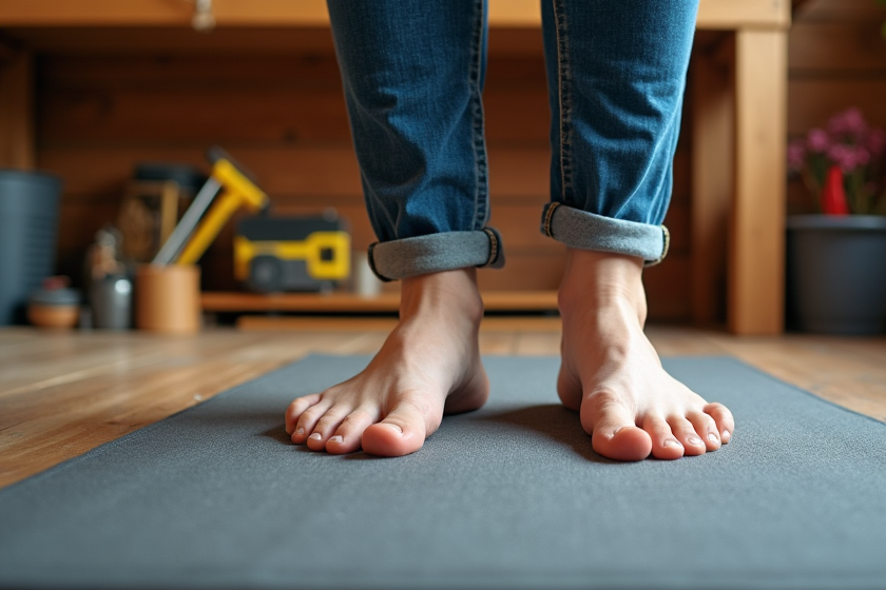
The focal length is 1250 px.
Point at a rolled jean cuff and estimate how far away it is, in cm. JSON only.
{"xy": [436, 254], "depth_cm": 112.2}
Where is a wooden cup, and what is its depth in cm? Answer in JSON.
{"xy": [168, 299], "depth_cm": 203.6}
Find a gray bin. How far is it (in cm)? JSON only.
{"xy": [844, 271], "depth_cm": 194.6}
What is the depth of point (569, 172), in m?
1.100
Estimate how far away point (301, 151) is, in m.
2.296
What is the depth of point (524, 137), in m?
2.295
